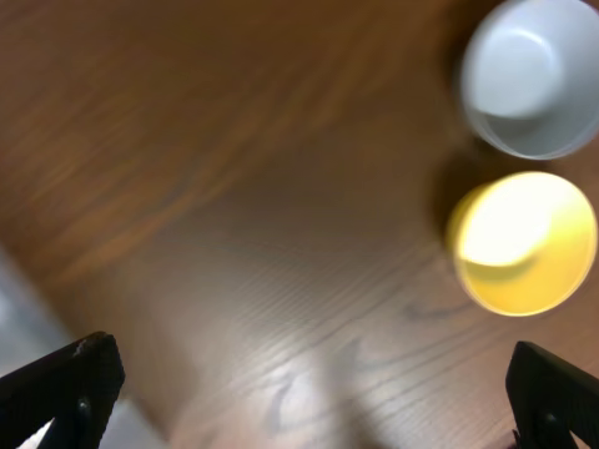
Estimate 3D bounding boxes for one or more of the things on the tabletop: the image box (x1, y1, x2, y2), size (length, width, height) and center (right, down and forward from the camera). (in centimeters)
yellow cup: [447, 172, 598, 317]; [11.9, 11.7, 3.6]; [19.1, 1.7, 34.8] cm

